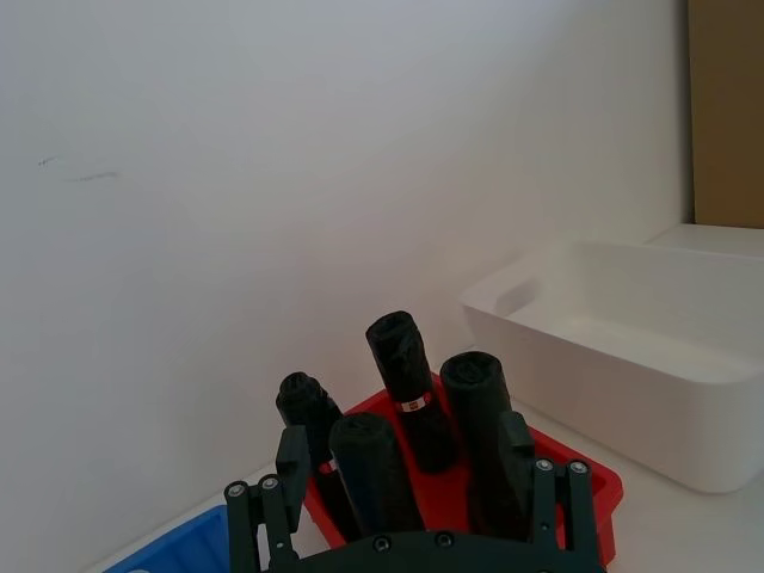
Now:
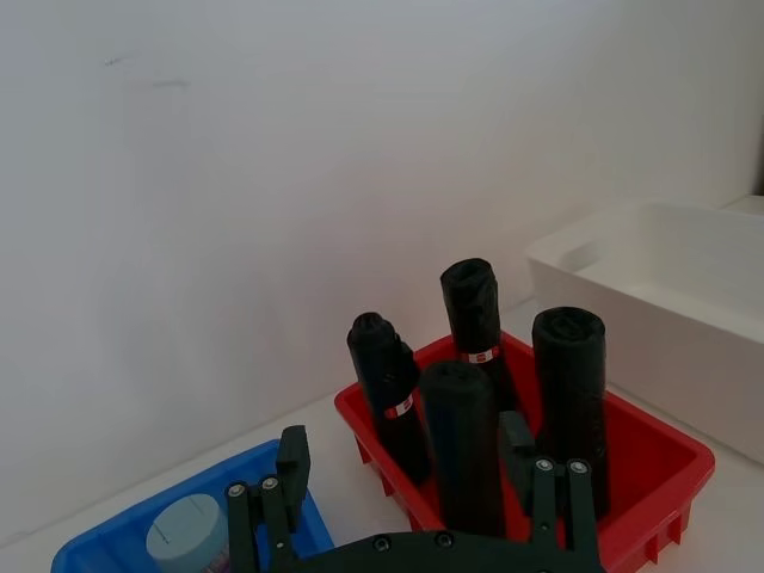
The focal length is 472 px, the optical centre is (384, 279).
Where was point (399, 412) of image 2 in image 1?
[333, 467]
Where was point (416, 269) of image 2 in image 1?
[359, 323]
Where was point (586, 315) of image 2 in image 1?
[487, 358]
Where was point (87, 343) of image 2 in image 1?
[30, 427]
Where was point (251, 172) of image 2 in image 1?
[186, 248]
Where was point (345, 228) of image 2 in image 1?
[284, 291]
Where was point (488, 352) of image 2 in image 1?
[420, 400]
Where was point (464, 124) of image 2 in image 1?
[391, 185]
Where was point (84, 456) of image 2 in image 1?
[28, 545]
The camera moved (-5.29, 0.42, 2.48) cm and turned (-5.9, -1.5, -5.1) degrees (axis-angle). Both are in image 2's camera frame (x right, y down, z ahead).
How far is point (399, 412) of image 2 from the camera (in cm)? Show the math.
In image 1: (333, 467)
Lens distortion: small
With the camera's turn undone = (333, 467) rotated by (5.9, 1.5, 5.1) degrees = (333, 408)
Disparity in x = 333 − 399 = -66 px
Pixels from centre = 333 − 384 = -51 px
Depth = (focal length × move right − pixels from centre × move ahead) ÷ disparity = (472 × (-5.29) − (-51) × 2.48) ÷ (-66) = (-2496.88 − (-126.48)) ÷ (-66) = -2370.4 ÷ (-66) = 35.9 cm
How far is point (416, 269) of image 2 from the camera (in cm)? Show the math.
In image 1: (359, 323)
Lens distortion: small
With the camera's turn undone = (359, 323) rotated by (5.9, 1.5, 5.1) degrees = (370, 272)
Disparity in x = 370 − 416 = -46 px
Pixels from centre = 370 − 384 = -14 px
Depth = (focal length × move right − pixels from centre × move ahead) ÷ disparity = (472 × (-5.29) − (-14) × 2.48) ÷ (-46) = (-2496.88 − (-34.72)) ÷ (-46) = -2462.16 ÷ (-46) = 53.5 cm
